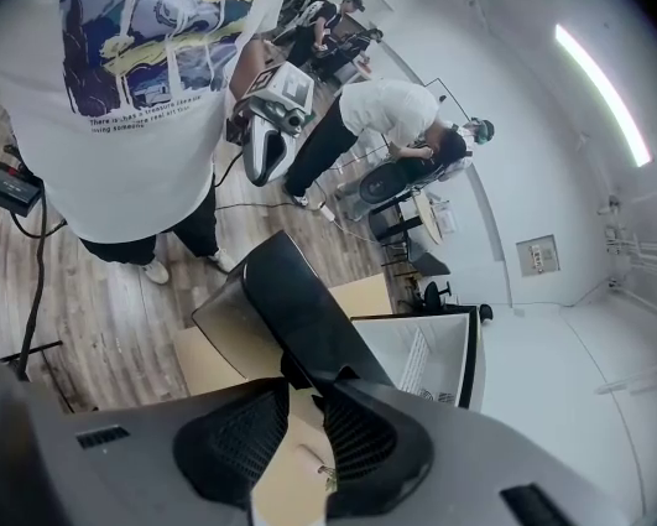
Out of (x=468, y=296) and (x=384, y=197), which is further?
(x=468, y=296)

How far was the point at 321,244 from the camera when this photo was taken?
183.4cm

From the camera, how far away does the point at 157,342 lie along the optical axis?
76.9 cm

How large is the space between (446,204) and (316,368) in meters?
2.641

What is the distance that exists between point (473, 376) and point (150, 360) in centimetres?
142.5

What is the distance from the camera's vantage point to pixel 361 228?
240.2cm

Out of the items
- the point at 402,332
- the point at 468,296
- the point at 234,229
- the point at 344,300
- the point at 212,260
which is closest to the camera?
the point at 402,332

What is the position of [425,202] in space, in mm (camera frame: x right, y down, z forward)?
(1172, -747, 2161)

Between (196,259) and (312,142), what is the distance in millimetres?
1157

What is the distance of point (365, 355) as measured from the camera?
104 mm

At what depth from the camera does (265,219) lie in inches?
58.25

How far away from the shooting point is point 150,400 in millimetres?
625

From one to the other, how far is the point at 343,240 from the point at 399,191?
0.764m

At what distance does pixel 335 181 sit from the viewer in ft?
7.515

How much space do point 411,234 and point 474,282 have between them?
4.068ft

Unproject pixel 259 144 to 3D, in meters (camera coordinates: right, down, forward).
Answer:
(-0.096, -0.176, 0.242)

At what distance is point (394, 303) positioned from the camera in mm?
2513

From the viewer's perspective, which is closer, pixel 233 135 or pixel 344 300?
pixel 233 135

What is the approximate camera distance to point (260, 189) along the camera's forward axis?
151.8 centimetres

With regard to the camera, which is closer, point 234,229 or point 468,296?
point 234,229

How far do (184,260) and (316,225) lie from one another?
1.211 m

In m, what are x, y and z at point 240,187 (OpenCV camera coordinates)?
(-0.699, -0.631, 1.393)

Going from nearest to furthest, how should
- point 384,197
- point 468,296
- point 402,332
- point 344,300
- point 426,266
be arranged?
point 402,332
point 344,300
point 384,197
point 426,266
point 468,296
